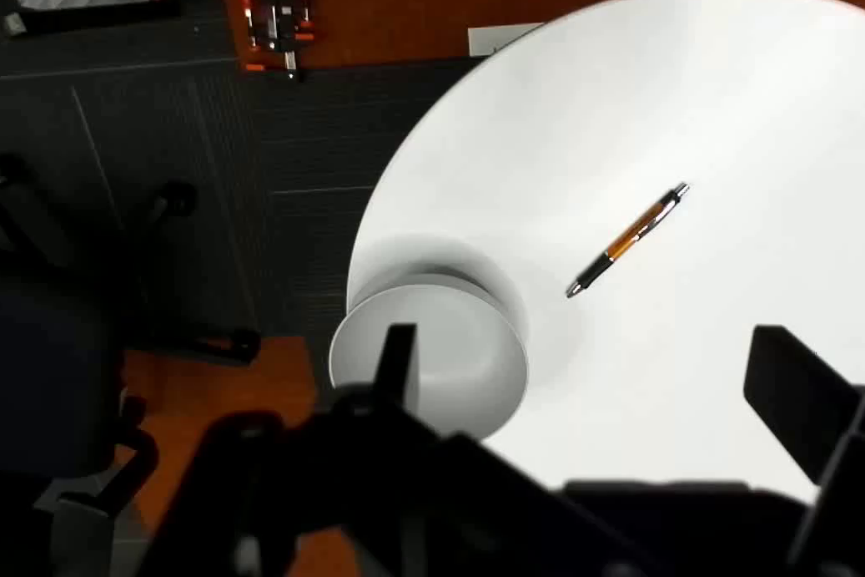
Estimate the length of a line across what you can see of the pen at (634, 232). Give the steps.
Actual span ~ 14.0 cm
Opposite edges: (566, 295), (688, 184)
Span in pixels = sqrt((688 - 566)**2 + (295 - 184)**2) = 165 px
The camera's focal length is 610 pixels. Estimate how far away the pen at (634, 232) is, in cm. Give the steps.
Distance = focal length * actual span / span in pixels = 610 * 14.0 / 165 = 51.8 cm
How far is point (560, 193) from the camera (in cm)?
51.5
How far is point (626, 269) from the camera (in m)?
0.544
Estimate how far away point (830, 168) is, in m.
0.490
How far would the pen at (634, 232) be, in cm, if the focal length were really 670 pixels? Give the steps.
Distance = focal length * actual span / span in pixels = 670 * 14.0 / 165 = 56.8 cm
